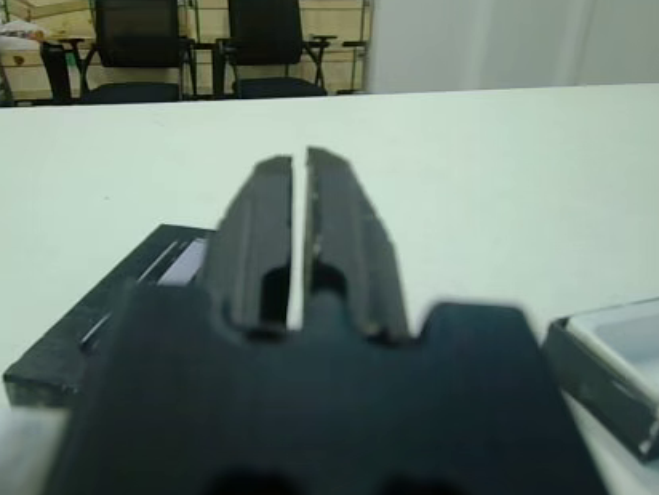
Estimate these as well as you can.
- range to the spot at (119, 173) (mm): 360
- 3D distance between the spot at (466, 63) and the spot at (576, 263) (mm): 2829
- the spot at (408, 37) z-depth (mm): 2652
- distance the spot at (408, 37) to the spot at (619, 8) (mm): 1182
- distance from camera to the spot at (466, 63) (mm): 2789
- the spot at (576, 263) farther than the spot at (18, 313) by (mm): 67
